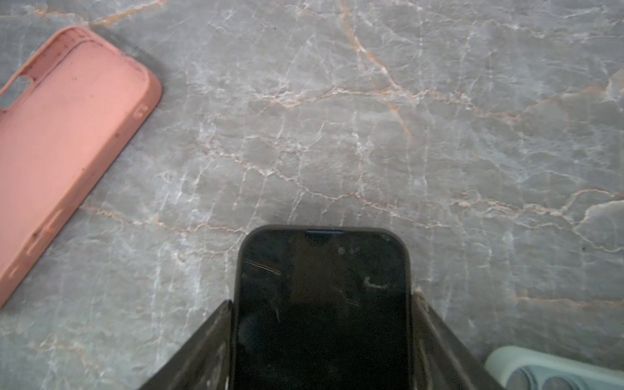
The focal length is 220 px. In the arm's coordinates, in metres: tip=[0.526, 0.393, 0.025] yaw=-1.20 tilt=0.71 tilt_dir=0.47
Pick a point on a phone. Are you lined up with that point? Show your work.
Phone: at (321, 325)
Where the gripper would land, going straight down: (317, 312)
Gap right in the image ≈ 0.002 m
Gap up in the image ≈ -0.002 m
Image right, in the arm's axes = (cos(yaw), sin(yaw)) = (cos(-1.20), sin(-1.20)) = (0.362, -0.932)
Image up, in the arm's axes = (-sin(yaw), cos(yaw)) = (0.932, 0.362)
Move = gap right * image right + gap up * image up = 0.002 * (0.362, -0.932) + (-0.002) * (0.932, 0.362) = (-0.001, -0.003) m
Goal = tip + move = (0.526, 0.393) + (-0.001, -0.003) = (0.525, 0.390) m
Length of the move = sqrt((-0.001)^2 + (-0.003)^2) = 0.003 m
Lined up (within 0.02 m)? 0.003 < 0.02, so yes
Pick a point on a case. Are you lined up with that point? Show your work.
Case: at (89, 98)
Where the gripper would land, going straight down: (317, 312)
Gap right in the image ≈ -0.133 m
Gap up in the image ≈ 0.104 m
Image right, in the arm's axes = (cos(yaw), sin(yaw)) = (cos(-1.20), sin(-1.20)) = (0.362, -0.932)
Image up, in the arm's axes = (-sin(yaw), cos(yaw)) = (0.932, 0.362)
Move = gap right * image right + gap up * image up = -0.133 * (0.362, -0.932) + 0.104 * (0.932, 0.362) = (0.049, 0.162) m
Goal = tip + move = (0.526, 0.393) + (0.049, 0.162) = (0.575, 0.555) m
Length of the move = sqrt(0.049^2 + 0.162^2) = 0.169 m
Lined up (within 0.02 m)? 0.169 >= 0.02, so no
